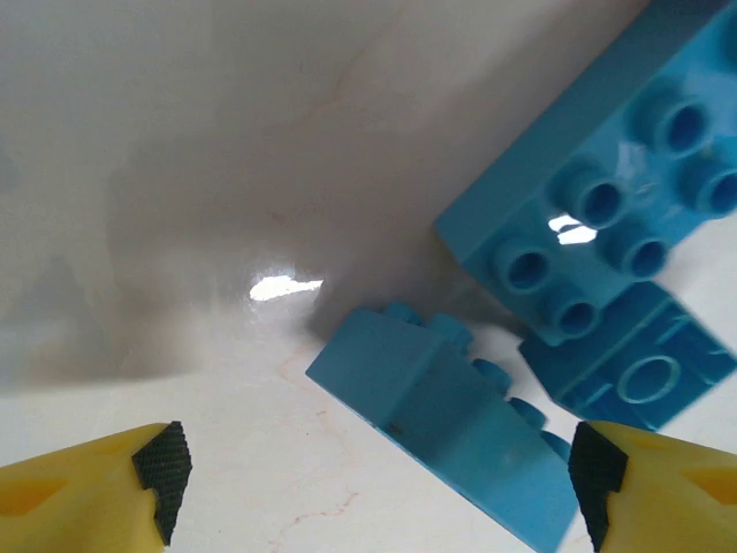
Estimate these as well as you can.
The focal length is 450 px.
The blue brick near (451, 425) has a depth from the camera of 8.2 cm.
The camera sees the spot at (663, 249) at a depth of 8.0 cm.
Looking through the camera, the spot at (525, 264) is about 8.2 cm away.
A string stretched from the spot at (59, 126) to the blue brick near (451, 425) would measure 8.7 cm.
